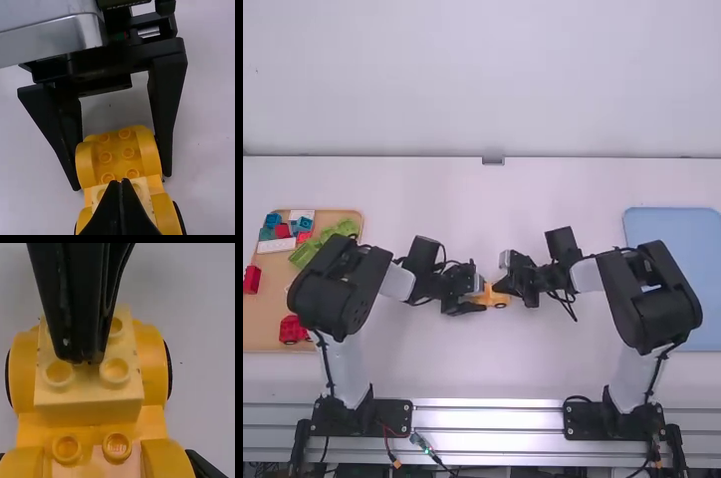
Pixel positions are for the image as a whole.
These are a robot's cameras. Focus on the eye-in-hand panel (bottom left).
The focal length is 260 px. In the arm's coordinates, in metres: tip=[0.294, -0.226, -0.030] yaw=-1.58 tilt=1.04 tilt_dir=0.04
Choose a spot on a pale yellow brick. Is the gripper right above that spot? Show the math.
Pale yellow brick: at (88, 397)
Where the gripper would land: (95, 467)
Error right in the image: about 0.001 m
Error up in the image: about 0.012 m
Image right, in the arm's axes = (cos(yaw), sin(yaw)) = (cos(-1.58), sin(-1.58)) = (-0.009, -1.000)
Image up, in the arm's axes = (-sin(yaw), cos(yaw)) = (1.000, -0.009)
Move = error right * image right + error up * image up = 0.001 * (-0.009, -1.000) + 0.012 * (1.000, -0.009) = (0.012, -0.001) m
Target = tip + move = (0.294, -0.226) + (0.012, -0.001) = (0.306, -0.227) m
Distance to move = sqrt(0.012^2 + (-0.001)^2) = 0.012 m
Lined up (within 0.02 m)? 0.012 < 0.02, so yes
